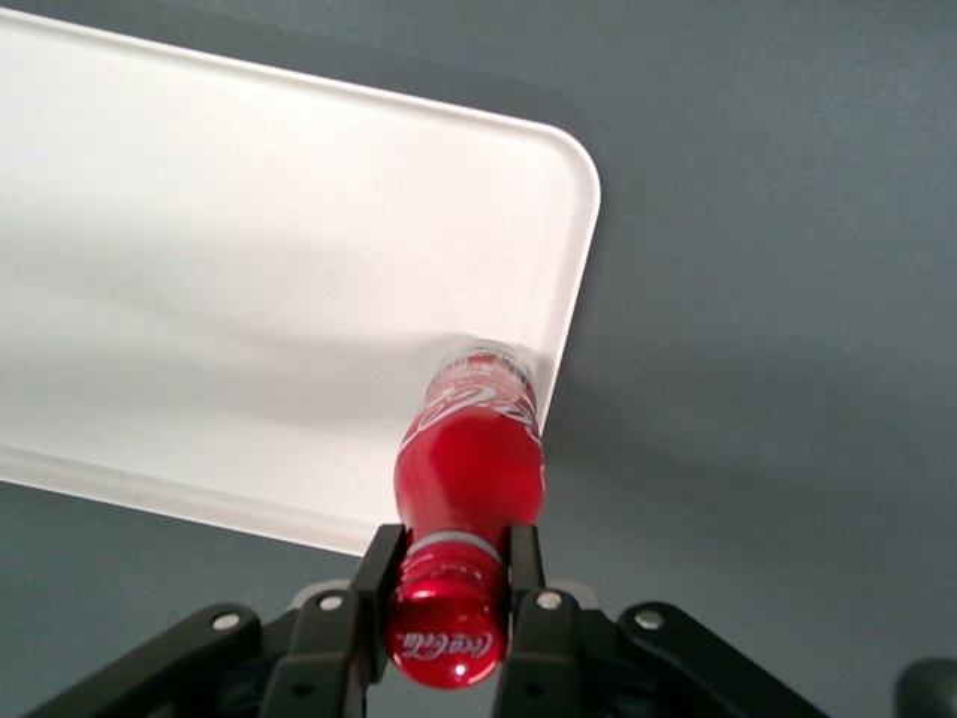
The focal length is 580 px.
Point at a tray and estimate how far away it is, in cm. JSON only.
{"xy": [250, 253], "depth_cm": 31.5}
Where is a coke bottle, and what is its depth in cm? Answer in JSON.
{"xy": [470, 467], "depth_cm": 16.9}
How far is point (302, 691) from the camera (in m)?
0.081
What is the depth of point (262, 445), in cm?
35.1
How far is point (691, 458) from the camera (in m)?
0.342
